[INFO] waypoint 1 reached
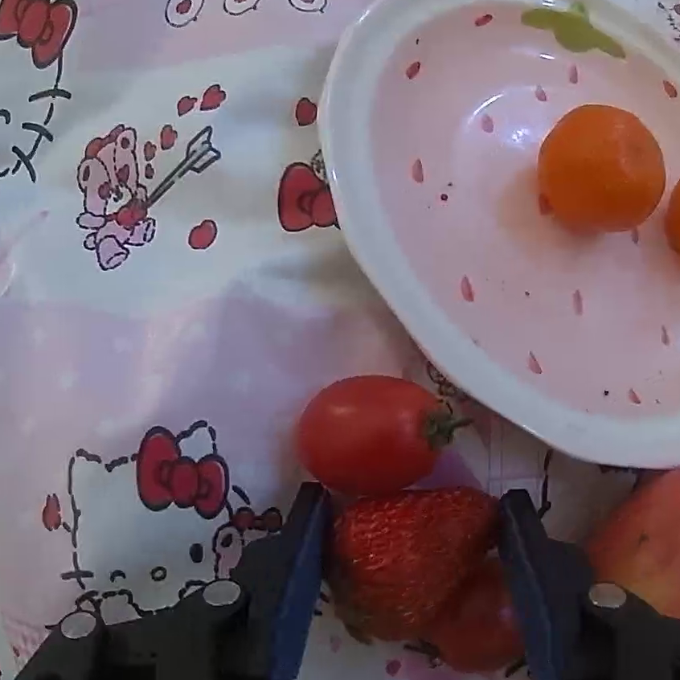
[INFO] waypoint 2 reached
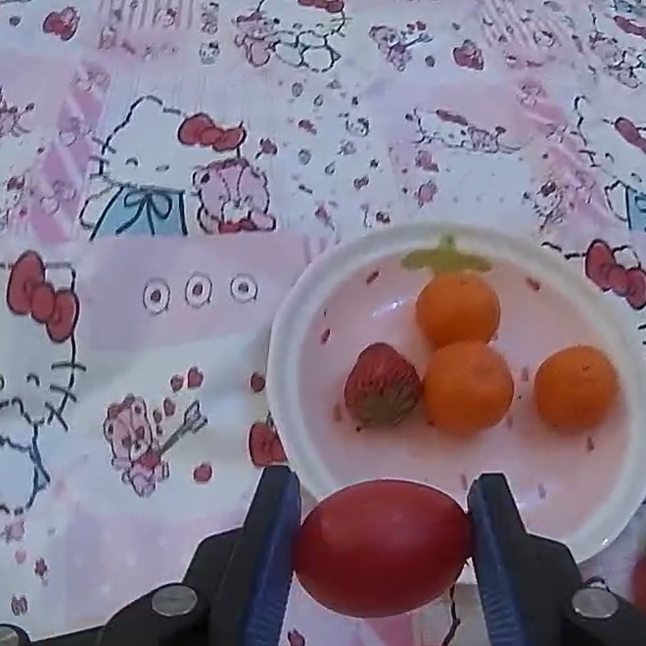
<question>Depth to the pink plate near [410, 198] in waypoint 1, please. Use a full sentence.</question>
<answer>The pink plate near [410, 198] in waypoint 1 sits 145 millimeters from the camera.</answer>
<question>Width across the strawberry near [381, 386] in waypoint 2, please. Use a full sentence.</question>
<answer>To grasp the strawberry near [381, 386] in waypoint 2, the gripper must open about 37 millimeters.</answer>
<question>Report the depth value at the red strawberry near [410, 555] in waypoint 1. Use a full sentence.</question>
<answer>The distance from the camera to the red strawberry near [410, 555] in waypoint 1 is 99 millimeters.</answer>
